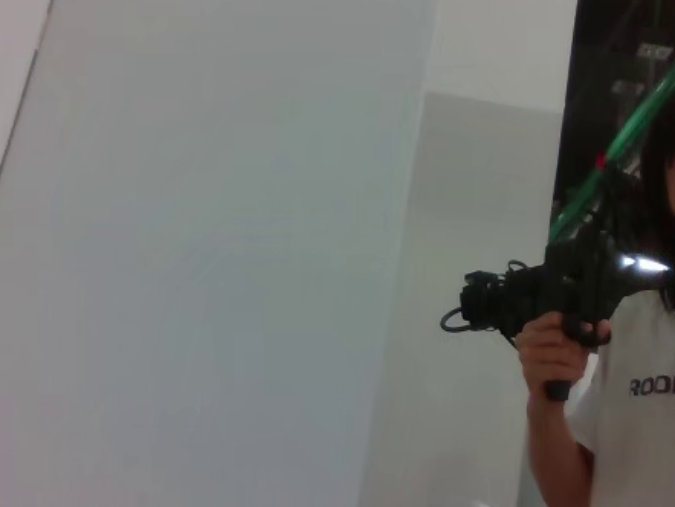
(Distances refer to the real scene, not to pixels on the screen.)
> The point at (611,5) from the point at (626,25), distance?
~11 cm.
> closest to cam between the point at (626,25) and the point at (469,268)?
The point at (469,268).
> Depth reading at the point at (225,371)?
~82 cm.
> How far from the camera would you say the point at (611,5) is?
~401 cm.
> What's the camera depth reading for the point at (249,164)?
~88 cm.
